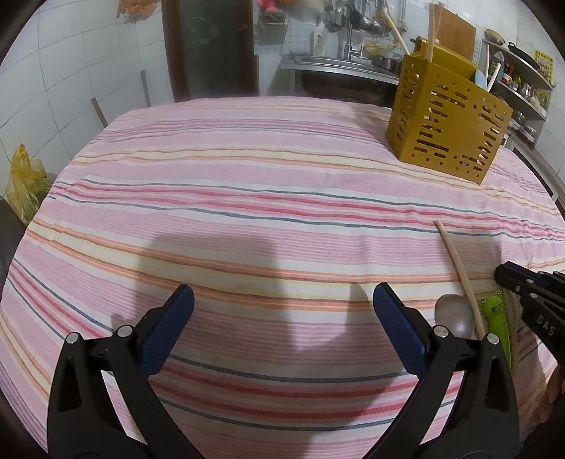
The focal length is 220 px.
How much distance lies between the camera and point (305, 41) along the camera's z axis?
1003mm

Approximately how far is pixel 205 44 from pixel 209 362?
1661 mm

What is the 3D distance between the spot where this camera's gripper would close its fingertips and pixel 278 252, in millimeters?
20

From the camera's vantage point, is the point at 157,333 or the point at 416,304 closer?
the point at 157,333

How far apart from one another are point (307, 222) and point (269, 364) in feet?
0.327

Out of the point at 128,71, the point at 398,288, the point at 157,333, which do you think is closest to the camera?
the point at 157,333

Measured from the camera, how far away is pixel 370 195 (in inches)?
7.09

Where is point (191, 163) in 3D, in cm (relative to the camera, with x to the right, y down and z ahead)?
(-9.4, -6.4, 20.6)

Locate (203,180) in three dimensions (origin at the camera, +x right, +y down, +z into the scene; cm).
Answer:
(-7.2, -4.0, 18.7)

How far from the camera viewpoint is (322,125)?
26.4 cm

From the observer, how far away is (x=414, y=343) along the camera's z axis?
62 mm

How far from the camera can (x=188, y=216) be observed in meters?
0.159

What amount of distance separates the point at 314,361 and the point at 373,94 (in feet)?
3.636

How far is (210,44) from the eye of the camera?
3.368 ft

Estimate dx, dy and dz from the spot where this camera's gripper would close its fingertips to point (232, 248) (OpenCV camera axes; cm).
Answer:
(-3.3, -1.9, 1.2)

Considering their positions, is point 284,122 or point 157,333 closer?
point 157,333

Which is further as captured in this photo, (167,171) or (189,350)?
(167,171)

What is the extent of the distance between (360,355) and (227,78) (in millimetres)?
1636

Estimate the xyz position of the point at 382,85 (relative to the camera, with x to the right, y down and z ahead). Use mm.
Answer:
(476, -667, 804)

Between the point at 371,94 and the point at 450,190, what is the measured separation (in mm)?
912

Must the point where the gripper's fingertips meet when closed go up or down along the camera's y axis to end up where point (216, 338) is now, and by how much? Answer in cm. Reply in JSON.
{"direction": "down", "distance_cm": 2.7}

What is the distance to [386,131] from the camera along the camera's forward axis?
27.0 centimetres

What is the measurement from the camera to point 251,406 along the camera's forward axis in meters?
0.079

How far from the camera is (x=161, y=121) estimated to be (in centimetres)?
28.6

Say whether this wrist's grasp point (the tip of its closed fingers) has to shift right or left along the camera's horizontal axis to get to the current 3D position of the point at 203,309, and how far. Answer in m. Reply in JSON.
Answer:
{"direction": "left", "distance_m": 0.046}

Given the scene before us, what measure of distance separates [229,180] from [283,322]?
129 millimetres

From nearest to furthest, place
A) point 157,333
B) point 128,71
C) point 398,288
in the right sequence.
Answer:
point 157,333, point 398,288, point 128,71
